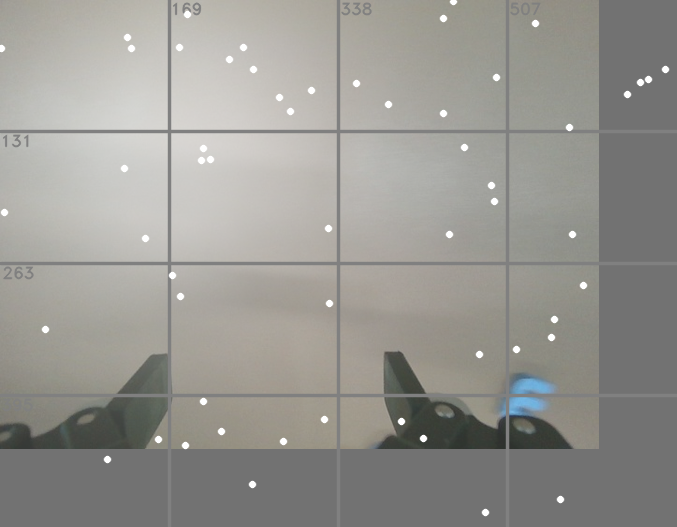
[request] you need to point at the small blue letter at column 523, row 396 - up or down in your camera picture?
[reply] down
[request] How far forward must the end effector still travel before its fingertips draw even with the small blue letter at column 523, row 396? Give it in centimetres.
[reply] 9.3
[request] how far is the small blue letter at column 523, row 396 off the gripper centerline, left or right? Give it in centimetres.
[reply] right by 17.7
